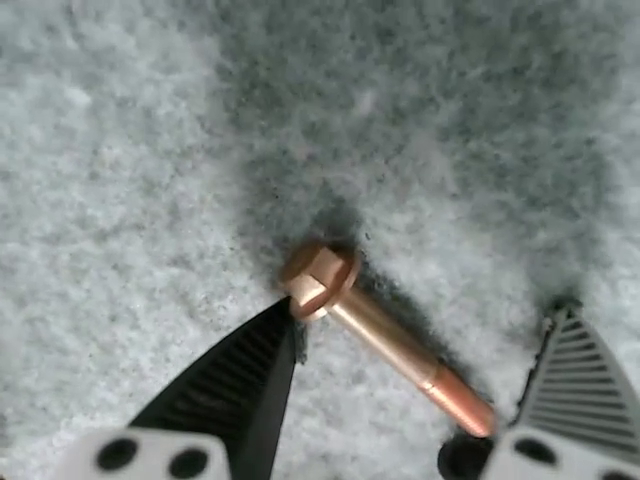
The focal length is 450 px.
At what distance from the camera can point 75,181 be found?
0.114 meters

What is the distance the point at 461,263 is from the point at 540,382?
3.6 cm

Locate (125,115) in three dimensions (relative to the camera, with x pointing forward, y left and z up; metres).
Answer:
(0.107, 0.046, 0.030)

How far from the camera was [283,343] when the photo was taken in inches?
4.48

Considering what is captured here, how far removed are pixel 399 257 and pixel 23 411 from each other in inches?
5.51

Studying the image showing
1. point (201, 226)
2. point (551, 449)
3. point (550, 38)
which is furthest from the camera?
point (201, 226)

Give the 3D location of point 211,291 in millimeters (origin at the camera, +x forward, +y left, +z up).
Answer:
(129, 31, -15)

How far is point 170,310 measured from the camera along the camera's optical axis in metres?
0.133

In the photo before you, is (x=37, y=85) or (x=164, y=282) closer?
(x=37, y=85)

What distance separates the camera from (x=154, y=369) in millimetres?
144

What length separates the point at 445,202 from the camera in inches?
4.42

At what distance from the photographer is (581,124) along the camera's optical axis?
10.2 centimetres

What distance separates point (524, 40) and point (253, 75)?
59mm

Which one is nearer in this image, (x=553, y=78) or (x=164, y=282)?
(x=553, y=78)

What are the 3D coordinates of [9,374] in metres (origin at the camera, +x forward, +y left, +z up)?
(0.147, 0.101, -0.044)

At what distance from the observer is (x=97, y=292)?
0.425 feet

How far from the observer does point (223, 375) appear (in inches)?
3.86

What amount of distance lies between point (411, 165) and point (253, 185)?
3.9cm

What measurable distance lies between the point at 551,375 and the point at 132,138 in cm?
10.8

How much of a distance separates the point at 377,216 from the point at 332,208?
0.012 metres

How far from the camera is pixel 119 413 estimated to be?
0.510 feet

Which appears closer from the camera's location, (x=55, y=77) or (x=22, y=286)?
(x=55, y=77)

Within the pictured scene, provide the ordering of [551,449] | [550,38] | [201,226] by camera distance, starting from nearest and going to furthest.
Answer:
[551,449] → [550,38] → [201,226]
